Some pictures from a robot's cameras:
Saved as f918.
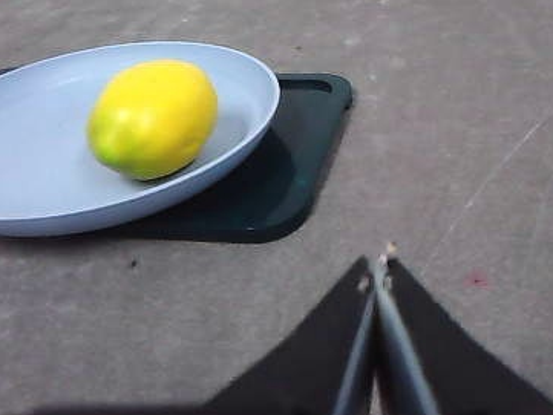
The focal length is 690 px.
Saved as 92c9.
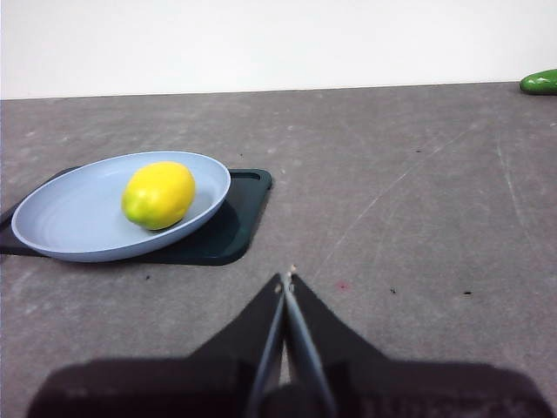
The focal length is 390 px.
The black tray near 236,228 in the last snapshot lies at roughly 368 millimetres from the camera.
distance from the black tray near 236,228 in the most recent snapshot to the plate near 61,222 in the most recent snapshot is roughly 173 millimetres
